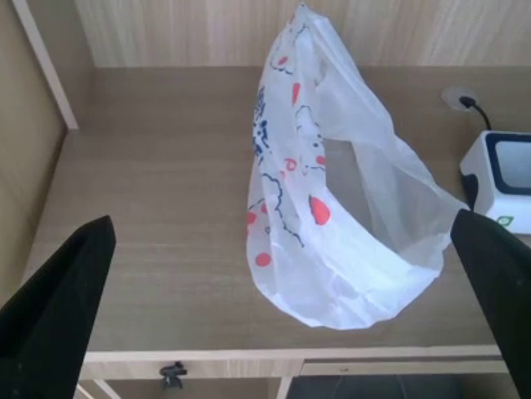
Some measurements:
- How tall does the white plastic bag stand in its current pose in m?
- I'd say 0.161 m.
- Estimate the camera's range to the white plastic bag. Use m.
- Depth: 0.389 m.
